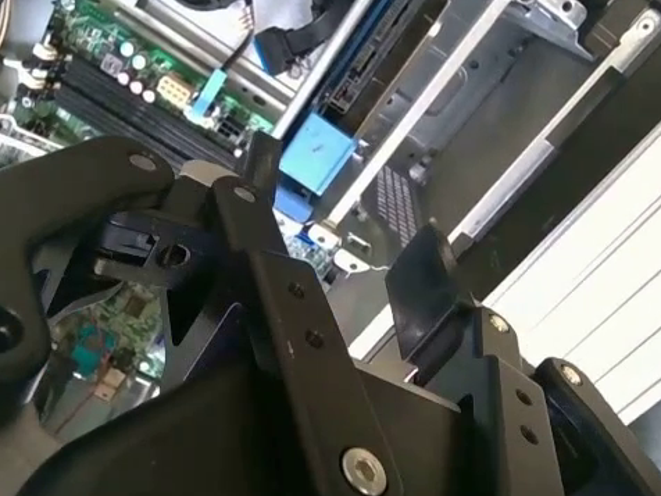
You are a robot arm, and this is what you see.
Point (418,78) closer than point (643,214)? yes
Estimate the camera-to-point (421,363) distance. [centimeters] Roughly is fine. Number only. 13
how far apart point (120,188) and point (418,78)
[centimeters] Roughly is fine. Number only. 14
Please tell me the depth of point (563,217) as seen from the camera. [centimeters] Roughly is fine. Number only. 20
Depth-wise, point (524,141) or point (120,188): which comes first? point (120,188)
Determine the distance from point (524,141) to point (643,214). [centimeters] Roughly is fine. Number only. 24
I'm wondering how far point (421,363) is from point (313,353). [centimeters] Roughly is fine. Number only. 6
